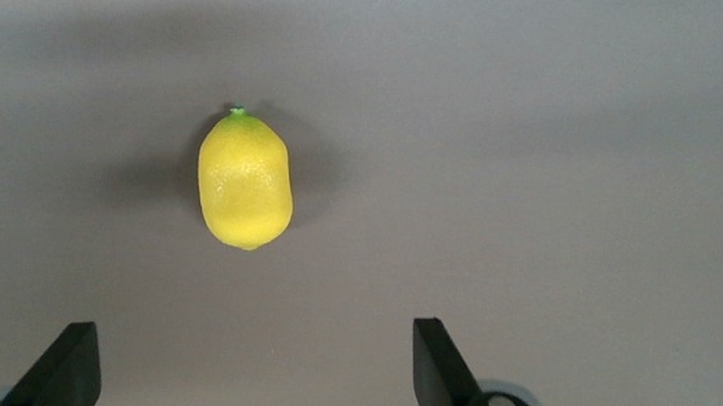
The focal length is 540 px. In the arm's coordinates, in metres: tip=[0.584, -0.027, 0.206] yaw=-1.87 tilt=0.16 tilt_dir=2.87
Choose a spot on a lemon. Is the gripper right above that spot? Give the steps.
Lemon: pixel (243, 158)
Going straight down, the gripper lands at: (270, 158)
Gap right in the picture ≈ -0.015 m
Gap up in the picture ≈ 0.002 m
Picture right, in the arm's axes = (cos(yaw), sin(yaw)) = (cos(-1.87), sin(-1.87)) = (-0.295, -0.956)
Picture up, in the arm's axes = (-sin(yaw), cos(yaw)) = (0.956, -0.295)
Move = gap right * picture right + gap up * picture up = -0.015 * (-0.295, -0.956) + 0.002 * (0.956, -0.295) = (0.006, 0.014) m
New position = tip + move = (0.584, -0.027) + (0.006, 0.014) = (0.590, -0.013) m
Distance to move = sqrt(0.006^2 + 0.014^2) = 0.015 m
Lined up (within 0.02 m)? 0.015 < 0.02, so yes
